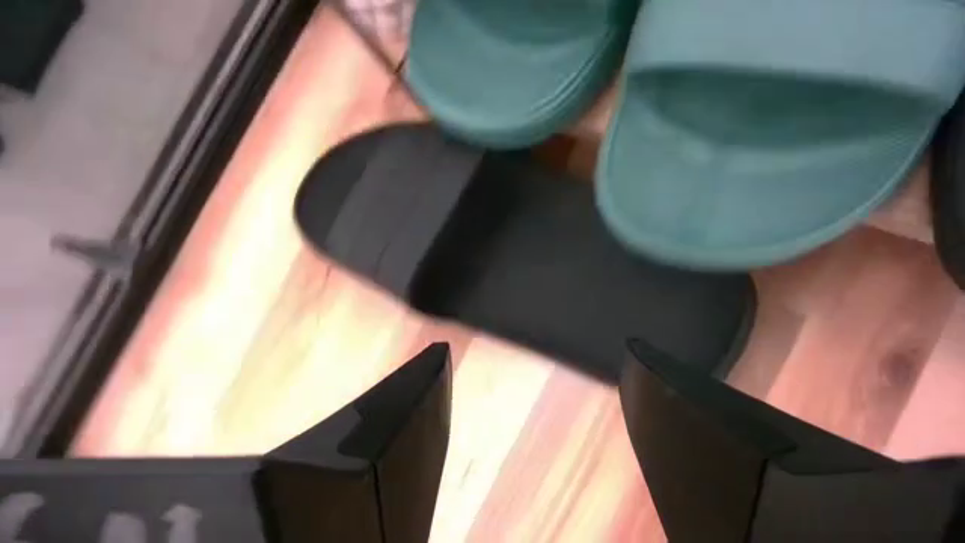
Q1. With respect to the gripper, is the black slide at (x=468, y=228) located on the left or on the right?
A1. Left

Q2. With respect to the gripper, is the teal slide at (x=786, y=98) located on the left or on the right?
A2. Right

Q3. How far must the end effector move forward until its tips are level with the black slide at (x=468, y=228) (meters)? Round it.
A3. ~0.12 meters

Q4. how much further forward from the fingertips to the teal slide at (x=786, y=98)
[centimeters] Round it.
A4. ~8 centimeters

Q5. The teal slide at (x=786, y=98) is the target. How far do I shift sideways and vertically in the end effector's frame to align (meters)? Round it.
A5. 0.09 meters to the right, then 0.06 meters up

